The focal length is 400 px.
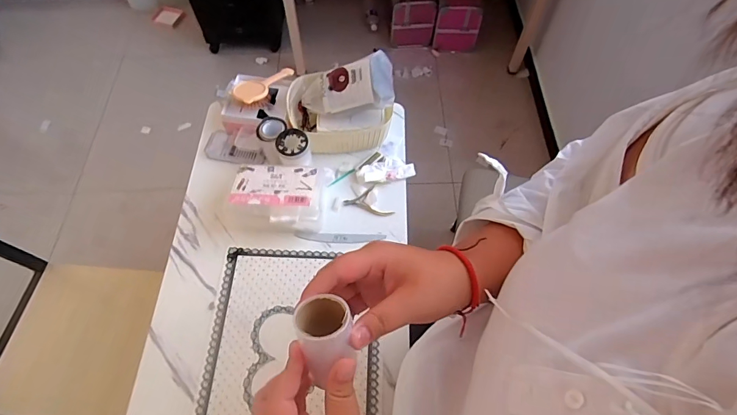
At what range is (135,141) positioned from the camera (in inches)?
68.73

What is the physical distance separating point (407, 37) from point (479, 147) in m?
0.675

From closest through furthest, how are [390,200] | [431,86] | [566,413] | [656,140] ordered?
[566,413], [656,140], [390,200], [431,86]

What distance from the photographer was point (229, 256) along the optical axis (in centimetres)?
75.3

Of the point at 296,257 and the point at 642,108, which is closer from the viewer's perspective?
the point at 642,108

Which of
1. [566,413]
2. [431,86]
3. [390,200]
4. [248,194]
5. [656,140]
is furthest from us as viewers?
[431,86]

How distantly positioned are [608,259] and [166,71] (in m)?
2.152

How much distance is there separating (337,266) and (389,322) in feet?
0.200

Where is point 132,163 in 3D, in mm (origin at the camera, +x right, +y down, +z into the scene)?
(-1003, -188, 1722)

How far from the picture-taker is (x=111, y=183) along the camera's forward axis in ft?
5.510

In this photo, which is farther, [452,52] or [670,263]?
[452,52]

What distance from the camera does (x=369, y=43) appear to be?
6.680 feet

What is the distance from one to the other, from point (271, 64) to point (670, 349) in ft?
6.631

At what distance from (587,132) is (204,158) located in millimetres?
2023

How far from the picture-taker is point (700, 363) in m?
0.191

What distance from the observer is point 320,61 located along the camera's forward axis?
1.988 m

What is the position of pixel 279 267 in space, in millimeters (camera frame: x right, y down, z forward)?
(-164, 109, 743)

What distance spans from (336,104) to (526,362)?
63.7cm

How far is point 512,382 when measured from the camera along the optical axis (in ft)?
0.822

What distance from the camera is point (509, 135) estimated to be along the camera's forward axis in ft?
6.001

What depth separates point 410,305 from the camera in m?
0.323

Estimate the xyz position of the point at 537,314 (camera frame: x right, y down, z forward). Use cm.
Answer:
(10.9, 6.9, 26.1)

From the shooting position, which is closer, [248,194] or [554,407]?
[554,407]
